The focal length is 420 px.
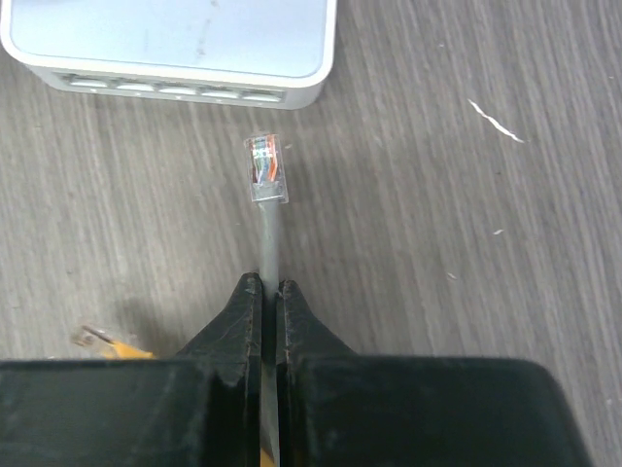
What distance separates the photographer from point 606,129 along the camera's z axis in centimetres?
17.2

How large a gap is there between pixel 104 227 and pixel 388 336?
110mm

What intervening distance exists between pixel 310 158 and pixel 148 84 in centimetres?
6.1

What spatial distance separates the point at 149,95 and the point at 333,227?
81 millimetres

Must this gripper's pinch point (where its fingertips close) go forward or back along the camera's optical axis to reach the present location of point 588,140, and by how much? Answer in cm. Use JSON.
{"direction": "forward", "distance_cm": 2.3}

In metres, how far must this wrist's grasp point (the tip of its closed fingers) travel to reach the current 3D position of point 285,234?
0.021

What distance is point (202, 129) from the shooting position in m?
0.151

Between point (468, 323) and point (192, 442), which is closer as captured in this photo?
point (192, 442)

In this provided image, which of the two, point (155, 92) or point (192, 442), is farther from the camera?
point (155, 92)

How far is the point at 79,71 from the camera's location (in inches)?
4.97

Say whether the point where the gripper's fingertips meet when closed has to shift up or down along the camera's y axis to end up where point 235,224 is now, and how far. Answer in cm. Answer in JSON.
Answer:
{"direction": "up", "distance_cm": 2.3}

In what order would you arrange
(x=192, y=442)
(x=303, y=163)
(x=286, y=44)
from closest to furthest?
(x=192, y=442)
(x=286, y=44)
(x=303, y=163)

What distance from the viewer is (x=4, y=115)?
141 mm

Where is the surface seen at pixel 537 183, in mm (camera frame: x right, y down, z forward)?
(87, -19, 167)

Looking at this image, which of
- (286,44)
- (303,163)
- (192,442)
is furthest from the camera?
(303,163)

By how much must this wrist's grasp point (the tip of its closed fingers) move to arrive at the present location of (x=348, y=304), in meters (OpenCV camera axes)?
(0.028, 0.006, 0.007)

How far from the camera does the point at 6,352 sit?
0.453 feet

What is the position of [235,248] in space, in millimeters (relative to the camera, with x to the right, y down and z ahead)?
(-27, 5, 151)

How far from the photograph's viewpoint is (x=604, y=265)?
170 millimetres

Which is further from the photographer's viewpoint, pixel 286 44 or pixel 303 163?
pixel 303 163

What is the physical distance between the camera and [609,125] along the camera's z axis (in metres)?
0.172

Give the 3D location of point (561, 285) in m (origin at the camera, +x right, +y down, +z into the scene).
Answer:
(0.095, 0.020, 0.167)

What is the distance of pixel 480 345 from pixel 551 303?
0.107 feet

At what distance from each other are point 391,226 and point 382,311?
32 millimetres

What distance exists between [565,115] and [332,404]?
0.178m

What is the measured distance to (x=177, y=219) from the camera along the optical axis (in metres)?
0.148

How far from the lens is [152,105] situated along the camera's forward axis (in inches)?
5.85
